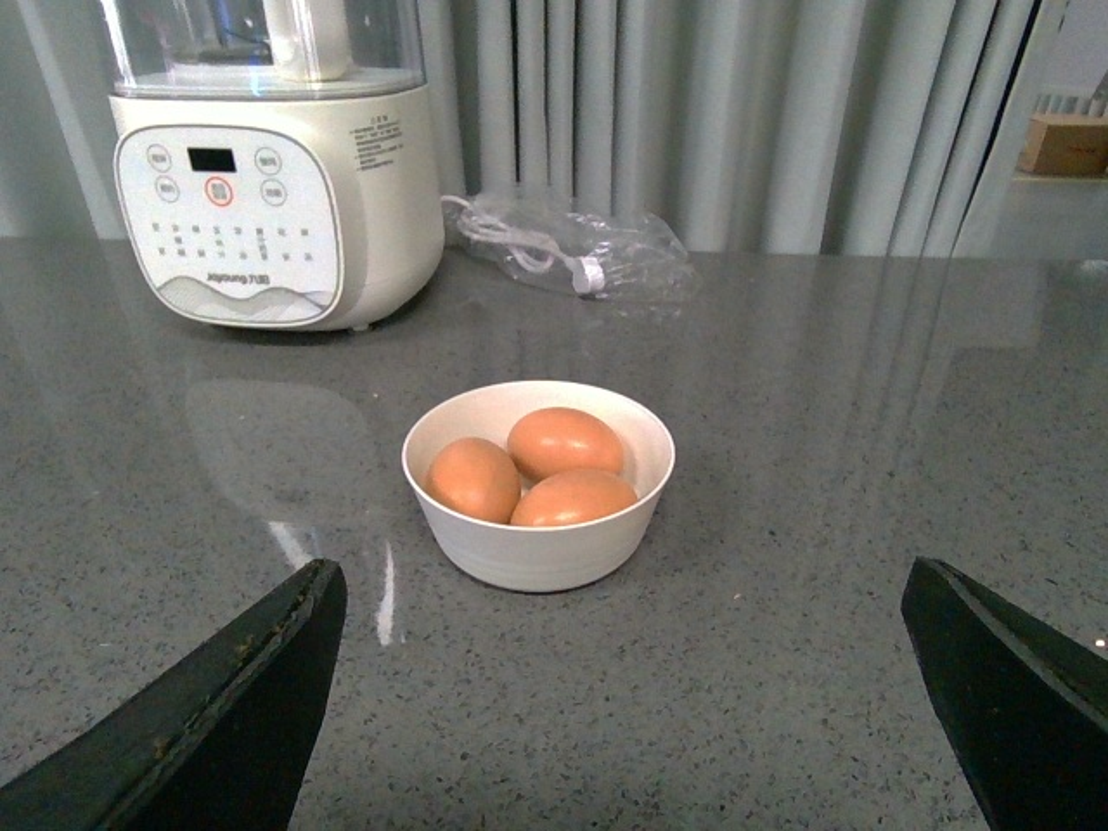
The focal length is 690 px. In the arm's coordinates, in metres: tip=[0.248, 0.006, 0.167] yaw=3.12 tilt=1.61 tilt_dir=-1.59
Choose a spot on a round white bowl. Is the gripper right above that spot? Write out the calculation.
Round white bowl: at (539, 539)
Going straight down, the gripper lands: below the picture
Offset right in the picture ≈ -0.016 m
Offset up in the picture ≈ 0.129 m
Picture right, in the arm's axes = (cos(yaw), sin(yaw)) = (cos(3.12), sin(3.12)) = (-1.000, 0.022)
Picture up, in the arm's axes = (-sin(yaw), cos(yaw)) = (-0.022, -1.000)
Move = offset right × picture right + offset up × picture up = -0.016 × (-1.000, 0.022) + 0.129 × (-0.022, -1.000) = (0.013, -0.129) m
Goal = tip + move = (0.248, 0.006) + (0.013, -0.129) = (0.261, -0.123) m
Length of the move = √(0.013² + (-0.129)²) = 0.130 m
Lined up (within 0.02 m)? 0.130 ≥ 0.02, so no
